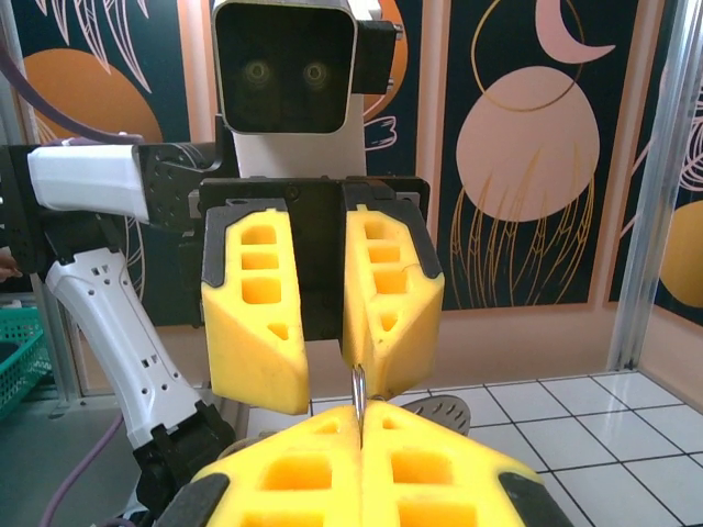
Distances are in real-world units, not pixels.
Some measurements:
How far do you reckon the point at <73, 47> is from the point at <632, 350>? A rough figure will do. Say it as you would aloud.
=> one hundred eight centimetres
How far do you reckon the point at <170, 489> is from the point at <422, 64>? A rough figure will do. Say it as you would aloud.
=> sixty-four centimetres
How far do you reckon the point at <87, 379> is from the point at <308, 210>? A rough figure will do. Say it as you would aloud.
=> seventy-three centimetres
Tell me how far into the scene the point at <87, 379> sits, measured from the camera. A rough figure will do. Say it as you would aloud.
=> seventy-two centimetres
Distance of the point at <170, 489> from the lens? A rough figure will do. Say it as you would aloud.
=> thirty-nine centimetres
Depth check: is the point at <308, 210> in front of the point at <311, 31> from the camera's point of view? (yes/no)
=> no
